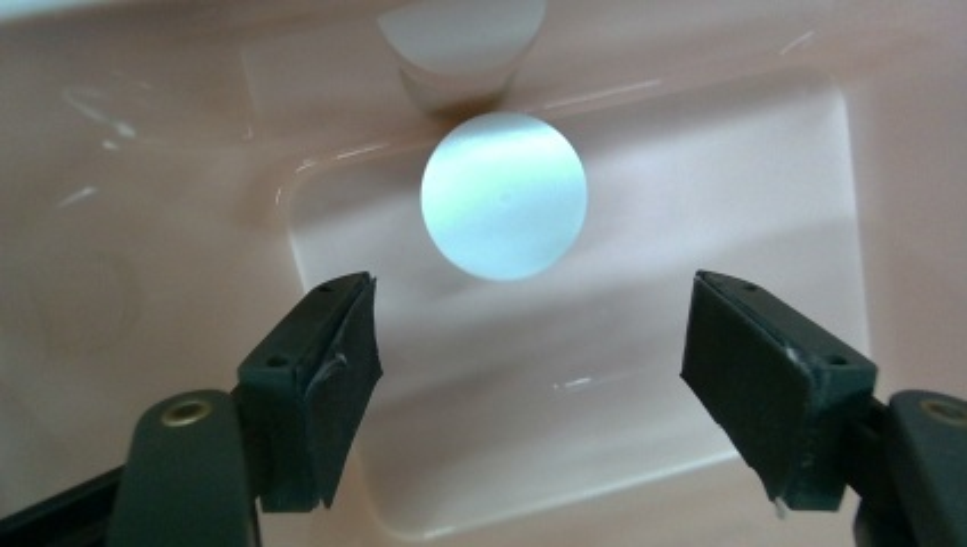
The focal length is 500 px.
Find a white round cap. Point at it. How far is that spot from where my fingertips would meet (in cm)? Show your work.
Where the fingertips would meet: at (525, 306), depth ≈ 11.4 cm
White round cap: at (505, 197), depth ≈ 11.7 cm
Ahead = object depth − fingertip depth = 11.7 − 11.4 = 0.3 cm
Right of the fingertips ≈ -0.5 cm
Down from the fingertips ≈ -2.5 cm
Total distance = √(ahead² + right² + down²) = √(0.3² + (-0.5)² + (-2.5)²) = 2.6 cm
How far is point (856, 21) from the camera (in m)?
0.170
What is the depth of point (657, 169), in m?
0.175
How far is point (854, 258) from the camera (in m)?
0.187
